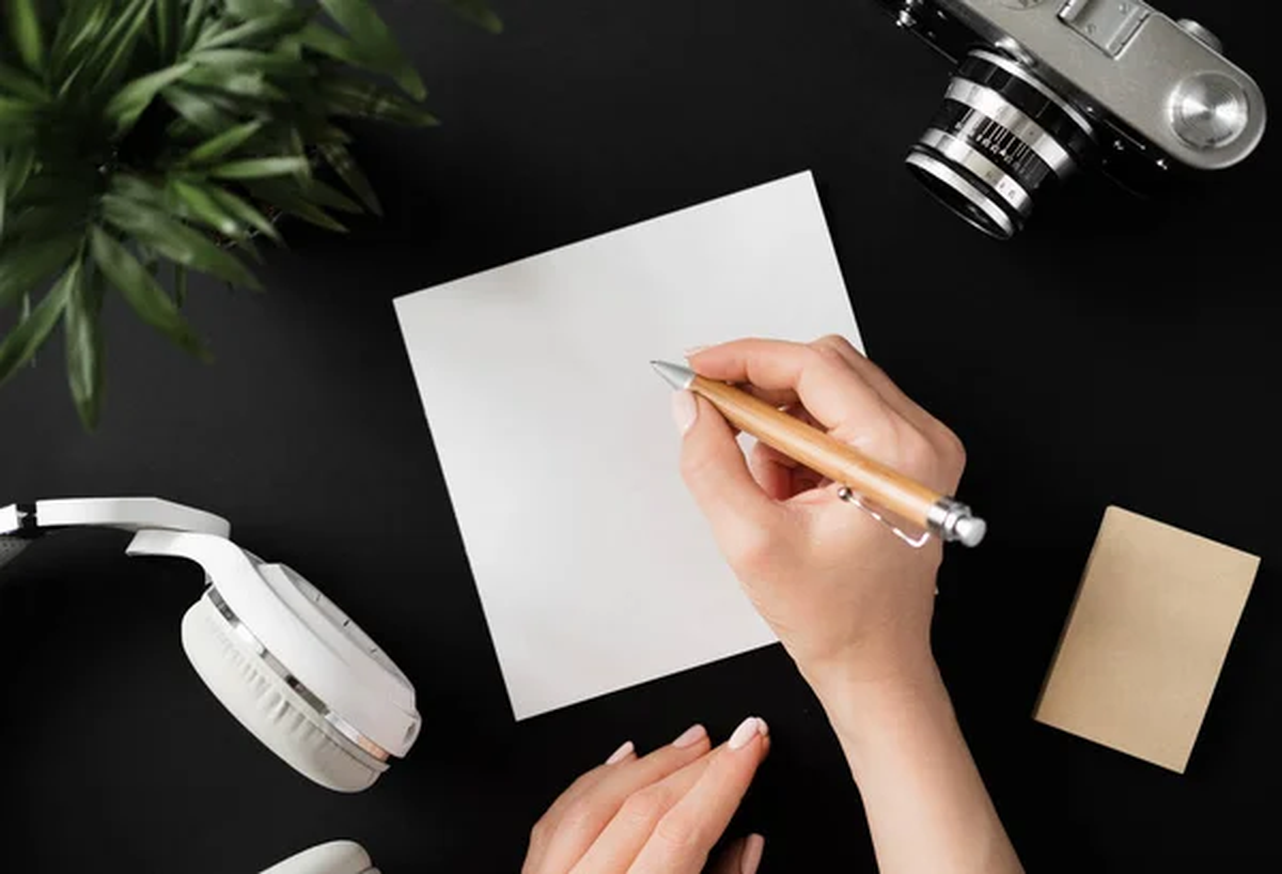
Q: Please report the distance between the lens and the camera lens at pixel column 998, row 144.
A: Roughly 66 cm.
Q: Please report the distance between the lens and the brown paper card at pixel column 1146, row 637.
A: Roughly 71 cm.
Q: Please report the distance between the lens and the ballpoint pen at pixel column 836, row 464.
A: Roughly 60 cm.
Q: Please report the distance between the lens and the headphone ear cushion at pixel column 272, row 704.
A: Roughly 65 cm.
